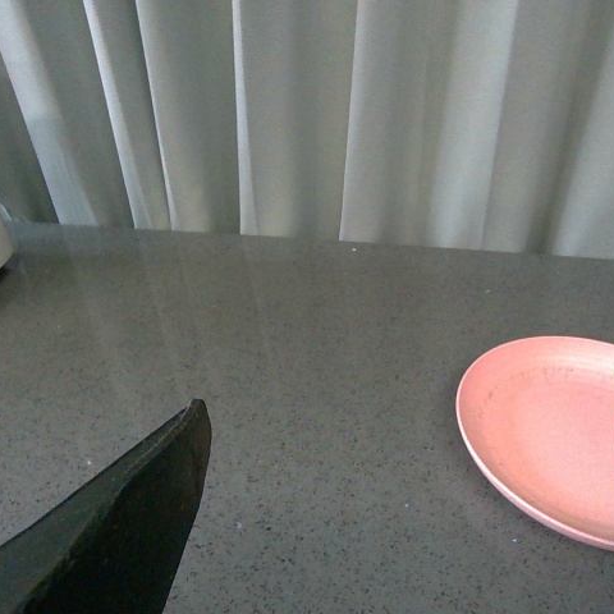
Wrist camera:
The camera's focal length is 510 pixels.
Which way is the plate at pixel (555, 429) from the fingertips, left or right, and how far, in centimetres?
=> right by 15.1 centimetres
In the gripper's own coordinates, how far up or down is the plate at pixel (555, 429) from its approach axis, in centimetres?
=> down by 22.5 centimetres
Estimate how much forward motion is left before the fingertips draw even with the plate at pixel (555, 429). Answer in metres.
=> 0.241 metres
